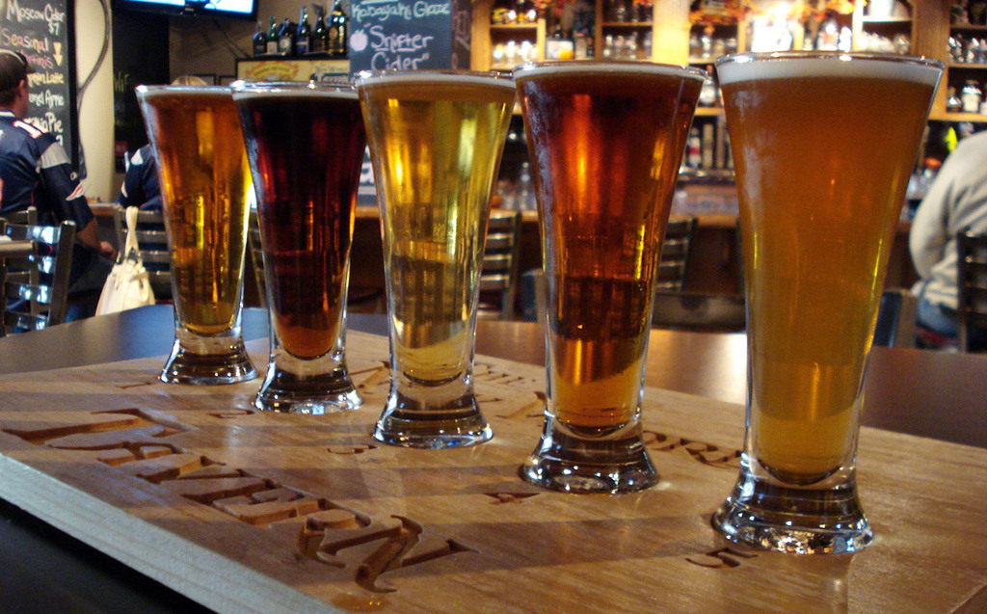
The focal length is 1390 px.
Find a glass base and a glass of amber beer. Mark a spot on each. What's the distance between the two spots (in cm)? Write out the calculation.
Glass base: pixel (794, 516), depth ~ 43.2 cm
Glass of amber beer: pixel (815, 274), depth ~ 42.7 cm
Gap across the image ~ 7.5 cm
Depth gap = 43.2 - 42.7 = 0.5 cm
Straight-line distance = sqrt(gap across the image**2 + depth gap**2) = sqrt(7.5**2 + 0.5**2) = 7.5 cm
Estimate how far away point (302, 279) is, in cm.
53.5
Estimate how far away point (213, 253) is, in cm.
57.8
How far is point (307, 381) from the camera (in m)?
0.536
